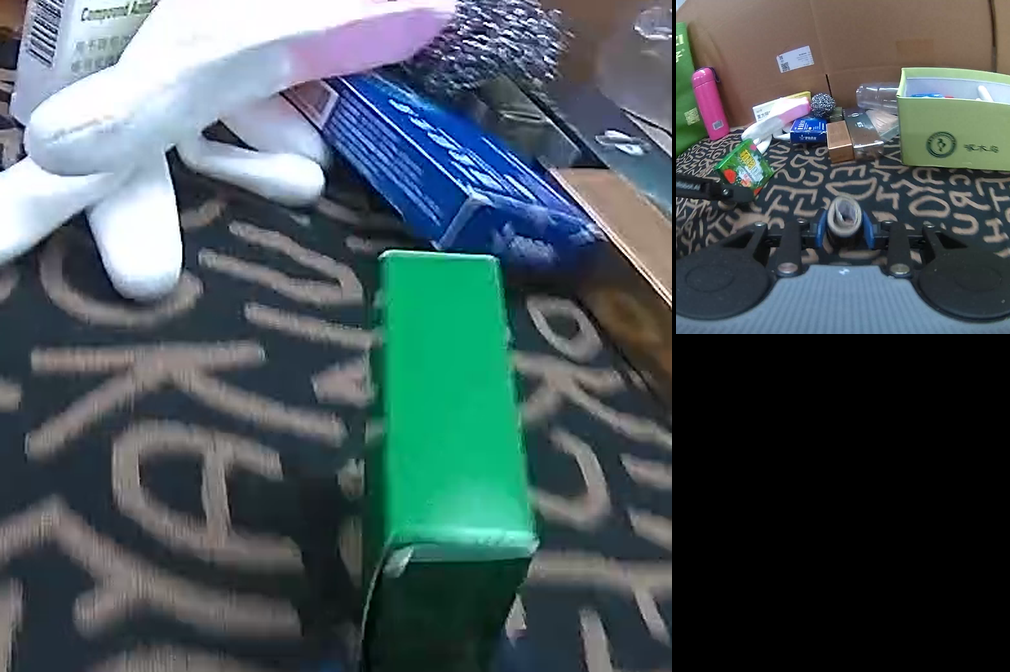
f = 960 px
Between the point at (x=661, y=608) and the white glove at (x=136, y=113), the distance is 15.8 cm.
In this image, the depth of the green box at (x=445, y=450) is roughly 12.4 cm.
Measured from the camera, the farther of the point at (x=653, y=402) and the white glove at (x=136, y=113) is the point at (x=653, y=402).
